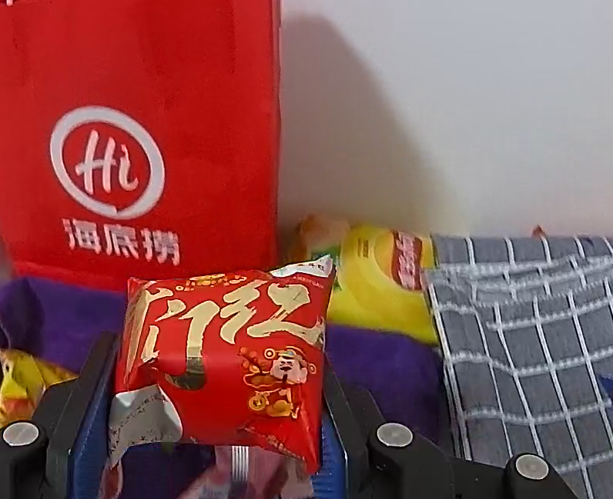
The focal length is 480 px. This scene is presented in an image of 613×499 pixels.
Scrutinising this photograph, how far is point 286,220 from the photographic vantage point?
451 millimetres

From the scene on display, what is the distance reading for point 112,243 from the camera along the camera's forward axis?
1.080 ft

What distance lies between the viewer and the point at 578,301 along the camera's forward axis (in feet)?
1.20

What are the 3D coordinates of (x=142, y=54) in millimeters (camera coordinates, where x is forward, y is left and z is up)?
(235, 87, 108)

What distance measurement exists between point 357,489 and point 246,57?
21.7 centimetres

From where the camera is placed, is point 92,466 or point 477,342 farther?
point 477,342

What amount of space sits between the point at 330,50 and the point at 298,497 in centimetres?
32.6

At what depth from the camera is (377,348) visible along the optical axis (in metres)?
0.35

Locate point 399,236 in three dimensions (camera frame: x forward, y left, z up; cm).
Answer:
(42.2, -8.4, 1.1)

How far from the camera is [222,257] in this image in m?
0.33

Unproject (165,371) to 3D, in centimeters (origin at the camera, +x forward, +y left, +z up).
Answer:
(8.6, 2.6, -2.4)

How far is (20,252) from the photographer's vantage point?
0.34 meters

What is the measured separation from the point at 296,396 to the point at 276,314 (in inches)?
0.69

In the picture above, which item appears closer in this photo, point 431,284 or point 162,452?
point 162,452

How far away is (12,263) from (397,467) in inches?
15.15

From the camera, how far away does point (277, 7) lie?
242 millimetres

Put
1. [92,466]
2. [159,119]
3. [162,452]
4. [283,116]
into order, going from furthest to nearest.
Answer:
[283,116] > [162,452] > [159,119] > [92,466]

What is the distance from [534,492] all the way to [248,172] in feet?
0.80

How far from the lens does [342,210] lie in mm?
448

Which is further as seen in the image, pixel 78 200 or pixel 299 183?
pixel 299 183

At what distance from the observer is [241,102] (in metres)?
0.25

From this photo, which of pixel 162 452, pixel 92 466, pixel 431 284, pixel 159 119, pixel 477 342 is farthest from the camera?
pixel 431 284
